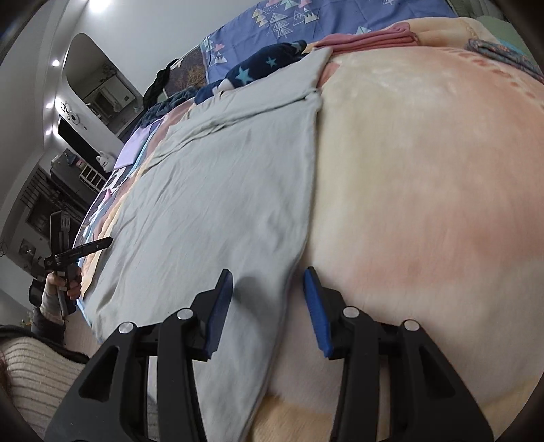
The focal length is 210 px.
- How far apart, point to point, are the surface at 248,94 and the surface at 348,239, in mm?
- about 351 millimetres
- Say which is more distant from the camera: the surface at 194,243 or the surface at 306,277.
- the surface at 194,243
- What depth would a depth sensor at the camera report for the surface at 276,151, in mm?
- about 180 millimetres
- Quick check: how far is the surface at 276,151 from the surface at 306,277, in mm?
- about 121 millimetres
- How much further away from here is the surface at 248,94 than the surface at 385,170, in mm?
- about 231 millimetres
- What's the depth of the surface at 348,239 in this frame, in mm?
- about 102 millimetres
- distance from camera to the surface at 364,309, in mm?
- about 82 millimetres
